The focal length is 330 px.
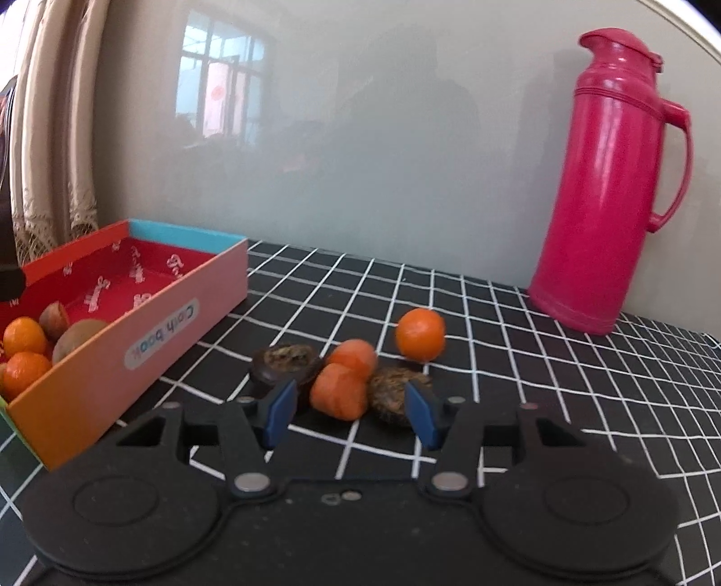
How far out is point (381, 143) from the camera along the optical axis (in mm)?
416

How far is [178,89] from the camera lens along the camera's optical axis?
0.424 metres

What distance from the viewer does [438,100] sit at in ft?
1.226

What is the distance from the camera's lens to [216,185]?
489 mm

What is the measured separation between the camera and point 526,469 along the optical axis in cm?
5.5

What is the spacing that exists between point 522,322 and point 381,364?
0.189 m

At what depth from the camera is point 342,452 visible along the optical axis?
17.7 centimetres

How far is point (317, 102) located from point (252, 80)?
0.375 feet

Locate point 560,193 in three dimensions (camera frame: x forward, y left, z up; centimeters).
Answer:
(34.2, -25.8, 14.0)

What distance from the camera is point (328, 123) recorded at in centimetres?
41.8

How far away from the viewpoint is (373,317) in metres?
0.315

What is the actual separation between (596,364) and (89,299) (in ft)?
1.724

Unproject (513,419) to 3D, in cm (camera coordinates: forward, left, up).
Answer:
(8.1, -4.4, -3.1)

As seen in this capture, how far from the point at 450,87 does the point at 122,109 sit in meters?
0.591

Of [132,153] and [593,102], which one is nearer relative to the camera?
[593,102]

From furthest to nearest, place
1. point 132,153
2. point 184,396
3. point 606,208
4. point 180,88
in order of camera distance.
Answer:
point 132,153 → point 180,88 → point 606,208 → point 184,396

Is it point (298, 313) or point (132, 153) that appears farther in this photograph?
point (132, 153)

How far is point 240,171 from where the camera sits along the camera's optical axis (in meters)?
0.472

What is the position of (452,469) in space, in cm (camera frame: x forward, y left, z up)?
(5.9, -2.0, -3.3)

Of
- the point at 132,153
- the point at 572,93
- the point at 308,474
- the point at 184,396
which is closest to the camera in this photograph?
the point at 308,474

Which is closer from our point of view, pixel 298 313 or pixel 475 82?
pixel 298 313

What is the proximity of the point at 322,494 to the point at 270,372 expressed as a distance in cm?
14.6

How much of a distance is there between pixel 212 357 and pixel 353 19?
1.517 feet
